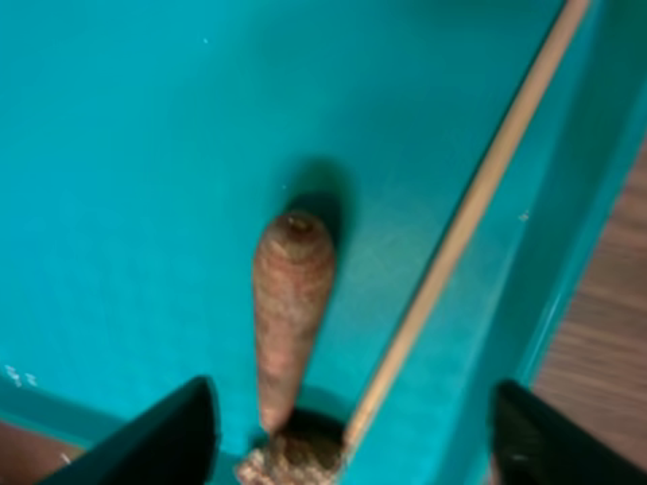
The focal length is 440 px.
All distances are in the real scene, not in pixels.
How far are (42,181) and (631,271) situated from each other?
8.58 inches

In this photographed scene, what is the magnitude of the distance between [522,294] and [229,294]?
0.365 feet

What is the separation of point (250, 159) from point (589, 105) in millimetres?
102

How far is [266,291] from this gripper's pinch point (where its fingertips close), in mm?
53

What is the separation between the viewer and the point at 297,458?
0.18 metres

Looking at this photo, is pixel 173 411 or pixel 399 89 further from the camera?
pixel 399 89

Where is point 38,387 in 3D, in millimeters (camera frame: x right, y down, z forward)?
(-167, 85, 266)

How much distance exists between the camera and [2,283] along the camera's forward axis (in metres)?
0.23

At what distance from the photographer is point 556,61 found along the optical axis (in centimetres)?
10.6

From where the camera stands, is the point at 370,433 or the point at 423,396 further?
the point at 370,433

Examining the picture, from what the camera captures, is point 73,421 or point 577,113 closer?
point 577,113

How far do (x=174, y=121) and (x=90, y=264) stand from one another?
0.286ft

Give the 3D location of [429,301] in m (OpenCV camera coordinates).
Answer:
(0.038, 0.021, 0.154)

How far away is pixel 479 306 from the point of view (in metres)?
0.15

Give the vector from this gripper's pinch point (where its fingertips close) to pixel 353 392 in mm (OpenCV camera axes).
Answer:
(7, 30, 94)

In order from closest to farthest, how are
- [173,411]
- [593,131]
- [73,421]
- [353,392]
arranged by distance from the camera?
[173,411] → [593,131] → [353,392] → [73,421]

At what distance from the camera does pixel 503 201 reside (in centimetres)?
12.9

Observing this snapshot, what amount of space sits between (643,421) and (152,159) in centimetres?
20.3

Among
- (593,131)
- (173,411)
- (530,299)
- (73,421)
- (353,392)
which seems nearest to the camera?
(173,411)

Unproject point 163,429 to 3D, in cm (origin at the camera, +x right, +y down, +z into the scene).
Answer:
(-2.6, 3.0, 7.2)

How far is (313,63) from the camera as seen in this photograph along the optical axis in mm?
126

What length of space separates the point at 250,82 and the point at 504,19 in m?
0.07

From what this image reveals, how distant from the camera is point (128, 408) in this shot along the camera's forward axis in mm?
249

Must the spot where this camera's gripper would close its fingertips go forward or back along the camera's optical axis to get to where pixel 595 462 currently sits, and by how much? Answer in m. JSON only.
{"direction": "back", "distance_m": 0.038}

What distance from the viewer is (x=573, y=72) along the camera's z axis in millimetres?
107

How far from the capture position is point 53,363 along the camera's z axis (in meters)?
0.25

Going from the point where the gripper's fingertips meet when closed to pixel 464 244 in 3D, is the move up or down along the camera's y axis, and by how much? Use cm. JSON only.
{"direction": "up", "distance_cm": 3.4}
